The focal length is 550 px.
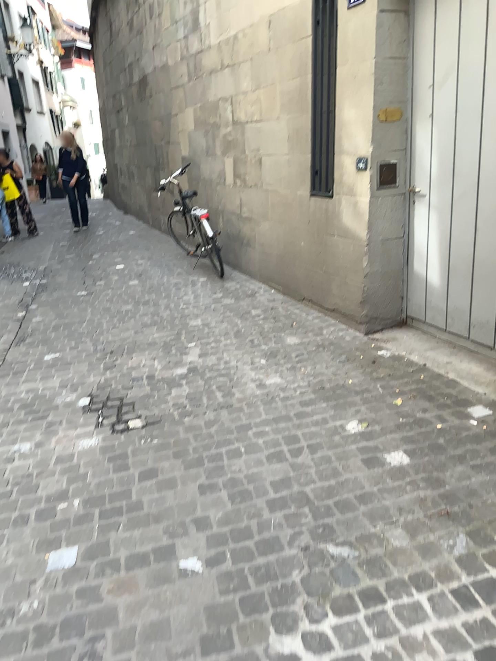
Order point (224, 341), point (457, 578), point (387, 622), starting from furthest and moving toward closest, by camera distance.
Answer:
point (224, 341) > point (457, 578) > point (387, 622)

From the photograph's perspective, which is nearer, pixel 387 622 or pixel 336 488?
pixel 387 622

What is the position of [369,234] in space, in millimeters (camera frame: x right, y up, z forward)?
(854, 615, 3824)

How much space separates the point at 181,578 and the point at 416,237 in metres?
2.82

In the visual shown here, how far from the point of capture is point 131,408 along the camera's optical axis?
10.7ft

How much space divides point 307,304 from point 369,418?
6.80 ft

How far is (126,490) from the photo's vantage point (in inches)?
97.6

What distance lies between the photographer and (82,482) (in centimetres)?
258

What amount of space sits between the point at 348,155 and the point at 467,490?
8.19 ft

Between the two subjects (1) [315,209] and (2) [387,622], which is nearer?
(2) [387,622]

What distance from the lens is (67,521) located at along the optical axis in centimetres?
232

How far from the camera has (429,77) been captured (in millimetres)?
3430

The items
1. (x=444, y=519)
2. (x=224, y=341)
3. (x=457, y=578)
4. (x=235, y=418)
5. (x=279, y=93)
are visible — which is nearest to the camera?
(x=457, y=578)

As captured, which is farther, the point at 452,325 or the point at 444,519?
the point at 452,325

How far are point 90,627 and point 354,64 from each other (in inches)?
140

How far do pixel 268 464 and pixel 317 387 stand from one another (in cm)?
85

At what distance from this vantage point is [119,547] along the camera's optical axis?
84.3 inches

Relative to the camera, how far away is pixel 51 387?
12.0 feet

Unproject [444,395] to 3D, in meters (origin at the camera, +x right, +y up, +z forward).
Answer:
(1.10, -0.40, 3.05)

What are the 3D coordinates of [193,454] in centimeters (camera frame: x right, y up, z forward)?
(-26, -65, 270)

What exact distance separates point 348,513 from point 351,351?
1.73 m

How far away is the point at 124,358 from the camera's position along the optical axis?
13.1ft

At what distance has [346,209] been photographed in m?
4.00
